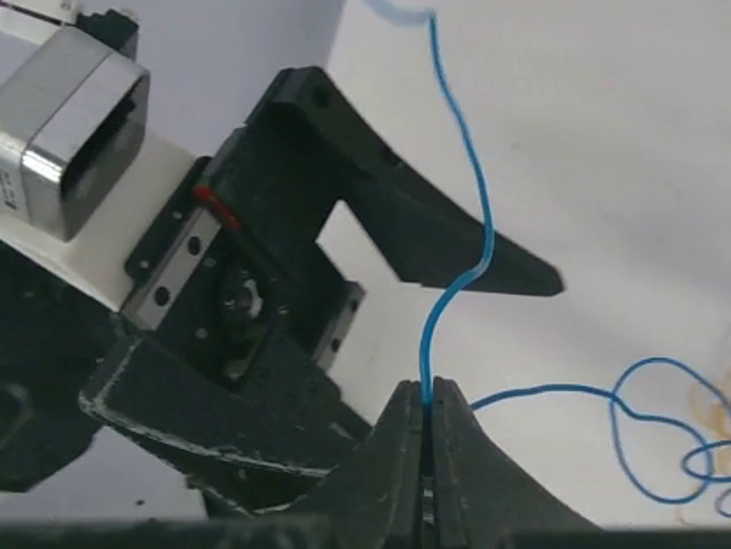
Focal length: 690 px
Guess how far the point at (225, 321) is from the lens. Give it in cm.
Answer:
Around 22.7 centimeters
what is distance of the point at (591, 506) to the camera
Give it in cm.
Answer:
Around 43.1 centimeters
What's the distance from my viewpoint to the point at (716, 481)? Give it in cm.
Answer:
Around 37.0 centimeters
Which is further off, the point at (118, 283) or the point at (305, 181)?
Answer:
The point at (305, 181)
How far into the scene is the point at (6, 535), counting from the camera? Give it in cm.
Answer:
Around 3.5 centimeters
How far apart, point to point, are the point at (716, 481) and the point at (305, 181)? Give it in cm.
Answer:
Around 29.5 centimeters
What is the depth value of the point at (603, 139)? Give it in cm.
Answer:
Around 45.8 centimeters
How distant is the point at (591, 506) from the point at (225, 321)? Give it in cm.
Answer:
Around 31.3 centimeters
